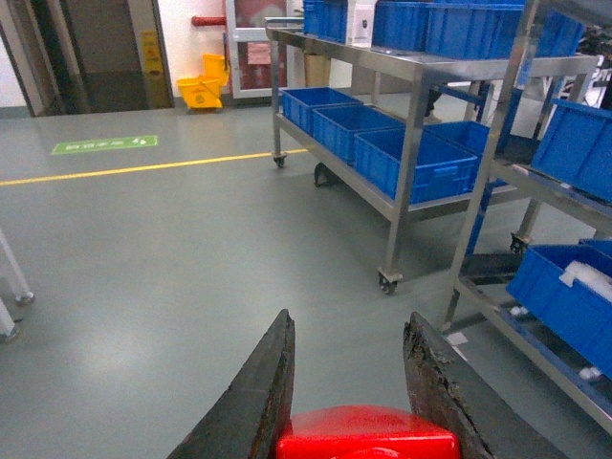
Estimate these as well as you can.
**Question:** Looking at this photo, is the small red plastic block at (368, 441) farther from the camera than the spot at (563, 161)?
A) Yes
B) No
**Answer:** B

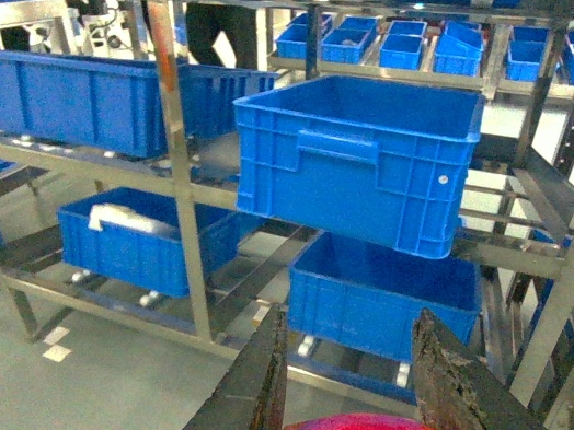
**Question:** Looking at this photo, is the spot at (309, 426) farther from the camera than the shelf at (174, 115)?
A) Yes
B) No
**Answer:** B

